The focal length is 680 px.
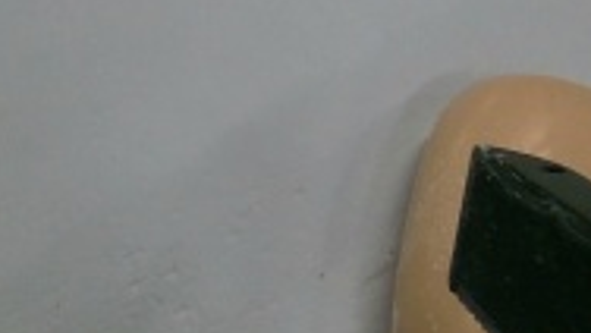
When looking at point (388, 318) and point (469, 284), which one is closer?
point (469, 284)

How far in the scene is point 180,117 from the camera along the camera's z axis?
171mm

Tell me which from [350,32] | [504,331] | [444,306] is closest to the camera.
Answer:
[504,331]

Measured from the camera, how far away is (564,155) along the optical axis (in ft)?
0.54

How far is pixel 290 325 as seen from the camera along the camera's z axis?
15.6 cm

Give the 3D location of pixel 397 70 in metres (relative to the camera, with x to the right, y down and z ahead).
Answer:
(0.026, -0.025, 0.192)

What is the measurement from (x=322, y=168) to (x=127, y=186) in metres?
0.05

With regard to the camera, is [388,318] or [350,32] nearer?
[388,318]

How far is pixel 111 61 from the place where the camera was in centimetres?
17.2

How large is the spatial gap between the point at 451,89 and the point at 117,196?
9.4cm

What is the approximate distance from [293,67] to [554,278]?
0.354 ft

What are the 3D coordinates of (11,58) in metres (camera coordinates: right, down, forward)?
(-0.073, -0.028, 0.166)

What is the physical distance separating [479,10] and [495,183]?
119mm

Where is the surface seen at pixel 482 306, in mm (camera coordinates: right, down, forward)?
(26, 20, 103)

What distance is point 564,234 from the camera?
3.47 inches

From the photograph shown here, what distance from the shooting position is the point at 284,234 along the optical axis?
165mm

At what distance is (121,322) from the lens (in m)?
0.15

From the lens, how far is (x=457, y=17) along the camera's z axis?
204 millimetres

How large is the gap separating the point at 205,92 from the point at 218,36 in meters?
0.02

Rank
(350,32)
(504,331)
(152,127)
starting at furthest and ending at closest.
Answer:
(350,32) > (152,127) > (504,331)

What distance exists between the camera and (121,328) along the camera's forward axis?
145 millimetres

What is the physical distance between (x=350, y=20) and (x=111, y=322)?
105 millimetres

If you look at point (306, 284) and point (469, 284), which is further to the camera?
point (306, 284)
